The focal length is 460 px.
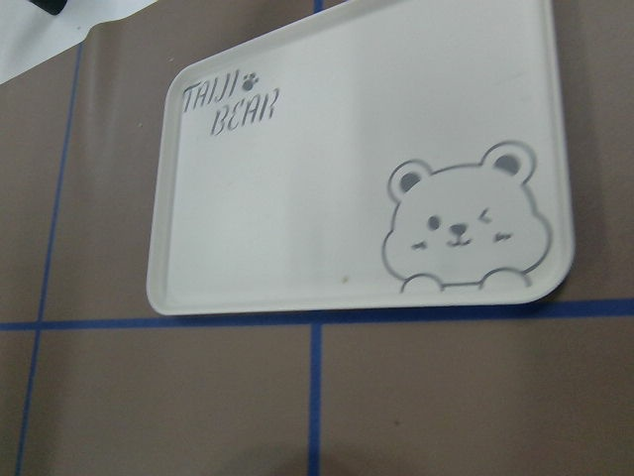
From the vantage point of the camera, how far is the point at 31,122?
0.692m

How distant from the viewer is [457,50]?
35.9 centimetres

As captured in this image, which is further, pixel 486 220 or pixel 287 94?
pixel 287 94

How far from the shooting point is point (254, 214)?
42.9cm

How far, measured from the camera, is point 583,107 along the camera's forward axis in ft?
1.000

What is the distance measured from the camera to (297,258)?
393 millimetres

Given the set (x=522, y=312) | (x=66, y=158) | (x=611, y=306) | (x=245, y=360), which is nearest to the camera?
(x=611, y=306)

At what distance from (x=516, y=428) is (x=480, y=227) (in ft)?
0.431

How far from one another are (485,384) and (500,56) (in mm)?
236

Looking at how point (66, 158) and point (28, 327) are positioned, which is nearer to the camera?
point (28, 327)

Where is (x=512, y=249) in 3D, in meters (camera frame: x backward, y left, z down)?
(-0.306, -0.130, 0.009)

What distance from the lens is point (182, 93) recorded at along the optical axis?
517mm

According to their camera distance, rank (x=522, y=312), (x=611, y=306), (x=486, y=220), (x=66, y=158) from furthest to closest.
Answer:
(x=66, y=158), (x=486, y=220), (x=522, y=312), (x=611, y=306)

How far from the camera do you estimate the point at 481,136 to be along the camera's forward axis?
1.096 ft

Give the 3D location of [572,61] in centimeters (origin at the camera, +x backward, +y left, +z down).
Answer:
(-31.5, -17.5, -12.0)

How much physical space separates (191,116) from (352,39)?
19.8cm

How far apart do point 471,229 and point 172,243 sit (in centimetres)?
30.0

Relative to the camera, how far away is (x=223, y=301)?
42.4 centimetres

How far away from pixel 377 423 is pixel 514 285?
0.138m

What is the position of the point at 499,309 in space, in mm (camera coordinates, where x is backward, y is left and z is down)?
(-306, -121, 49)

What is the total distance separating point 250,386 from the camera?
0.392 m

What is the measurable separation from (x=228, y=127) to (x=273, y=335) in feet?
0.718

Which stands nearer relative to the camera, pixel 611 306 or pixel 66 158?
pixel 611 306
